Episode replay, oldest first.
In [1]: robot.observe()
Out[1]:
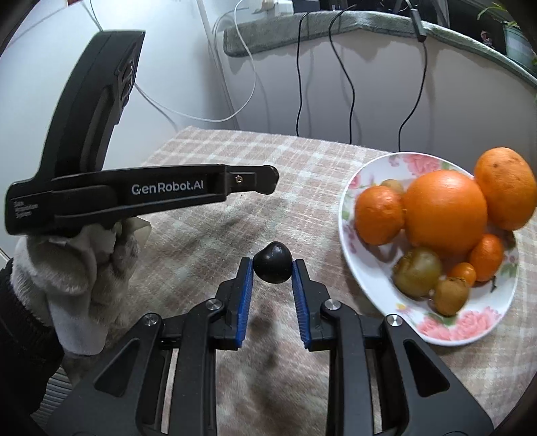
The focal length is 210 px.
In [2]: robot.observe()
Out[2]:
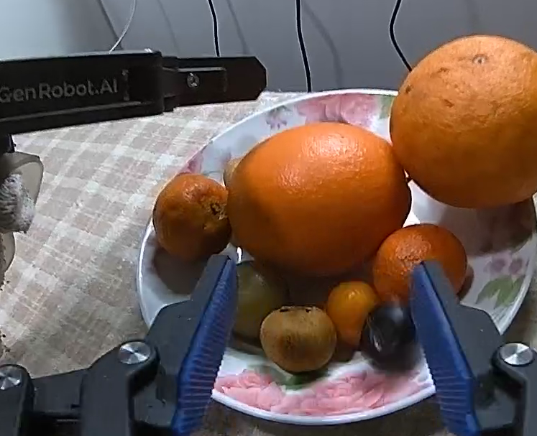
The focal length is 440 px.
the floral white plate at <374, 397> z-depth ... 136 mm.
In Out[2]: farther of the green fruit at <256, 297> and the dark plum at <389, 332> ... The green fruit.
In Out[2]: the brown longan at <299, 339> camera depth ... 151 mm.
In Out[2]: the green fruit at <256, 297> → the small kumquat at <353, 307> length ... 37 mm.
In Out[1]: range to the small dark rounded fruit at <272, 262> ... 114 mm.
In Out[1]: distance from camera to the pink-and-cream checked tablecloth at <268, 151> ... 263 mm.
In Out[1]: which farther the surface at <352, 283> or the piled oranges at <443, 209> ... The surface at <352, 283>.
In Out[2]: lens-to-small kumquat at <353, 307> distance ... 160 mm.
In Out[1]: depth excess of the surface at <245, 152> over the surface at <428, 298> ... 175 mm.
